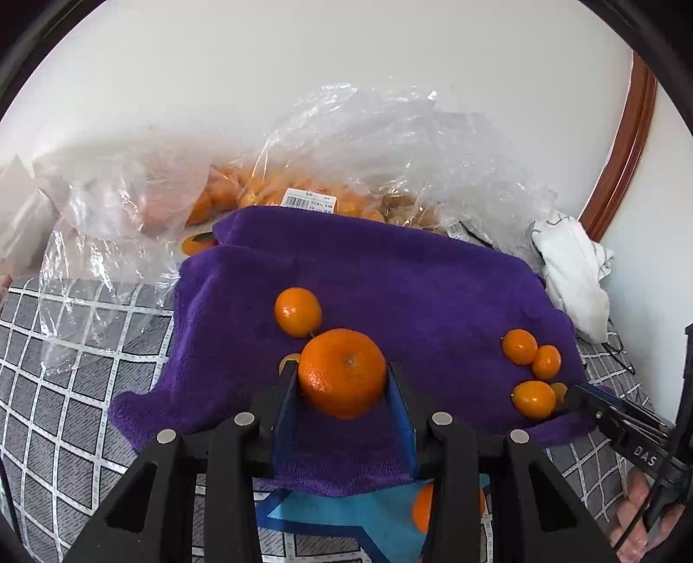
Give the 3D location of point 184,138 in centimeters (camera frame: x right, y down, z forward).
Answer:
(-21.5, -22.2, 26.5)

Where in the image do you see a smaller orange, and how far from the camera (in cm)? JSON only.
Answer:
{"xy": [298, 312], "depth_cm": 16.7}

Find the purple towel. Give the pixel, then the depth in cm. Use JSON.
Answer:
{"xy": [390, 282], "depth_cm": 24.2}

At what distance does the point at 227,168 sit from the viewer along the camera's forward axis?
27.0 cm

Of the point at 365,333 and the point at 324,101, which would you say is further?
the point at 324,101

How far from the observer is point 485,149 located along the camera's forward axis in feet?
0.979

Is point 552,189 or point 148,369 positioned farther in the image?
point 552,189

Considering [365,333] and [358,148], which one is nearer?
[365,333]

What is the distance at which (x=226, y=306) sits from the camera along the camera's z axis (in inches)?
6.12

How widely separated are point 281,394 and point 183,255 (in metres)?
0.198

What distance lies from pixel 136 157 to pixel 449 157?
37.7 cm

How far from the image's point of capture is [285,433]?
0.079 m

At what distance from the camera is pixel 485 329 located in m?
0.226

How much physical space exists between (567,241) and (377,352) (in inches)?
14.91

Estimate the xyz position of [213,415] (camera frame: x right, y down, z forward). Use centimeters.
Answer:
(-6.2, 5.5, 10.9)

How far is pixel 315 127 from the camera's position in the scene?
25.9cm

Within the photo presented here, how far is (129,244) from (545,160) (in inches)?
24.23

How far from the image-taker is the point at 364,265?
247 millimetres

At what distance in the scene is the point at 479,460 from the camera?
2.46 inches
